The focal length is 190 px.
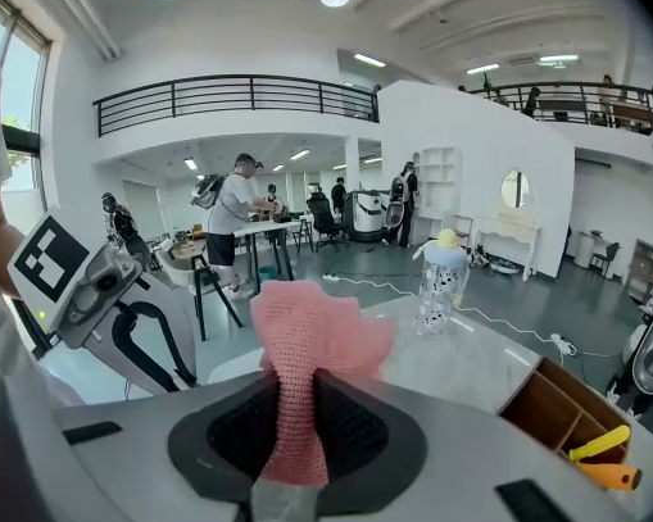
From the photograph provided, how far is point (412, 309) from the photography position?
1.746ft

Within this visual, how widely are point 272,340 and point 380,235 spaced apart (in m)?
4.066

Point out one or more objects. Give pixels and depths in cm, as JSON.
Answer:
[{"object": "pink cloth", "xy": [317, 331], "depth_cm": 10.3}]

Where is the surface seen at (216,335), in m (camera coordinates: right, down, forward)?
(-0.939, 0.638, 1.424)

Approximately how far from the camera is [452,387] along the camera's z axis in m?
0.286

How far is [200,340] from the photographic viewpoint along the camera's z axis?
1.347 m

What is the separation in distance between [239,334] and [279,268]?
116.4 centimetres

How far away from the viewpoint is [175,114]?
2.401 m

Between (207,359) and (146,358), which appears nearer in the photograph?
(146,358)

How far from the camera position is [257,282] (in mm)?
2049

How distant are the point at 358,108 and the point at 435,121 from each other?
72.36 inches

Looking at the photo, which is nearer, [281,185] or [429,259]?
[429,259]

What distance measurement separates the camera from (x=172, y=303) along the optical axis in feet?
0.481

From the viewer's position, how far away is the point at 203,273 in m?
1.270

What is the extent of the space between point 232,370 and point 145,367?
26.5cm

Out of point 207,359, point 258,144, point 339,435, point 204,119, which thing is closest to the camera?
point 339,435

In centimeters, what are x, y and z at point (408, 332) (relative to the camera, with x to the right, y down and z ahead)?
(20.2, 17.0, 44.1)

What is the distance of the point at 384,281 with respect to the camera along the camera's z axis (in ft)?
7.918
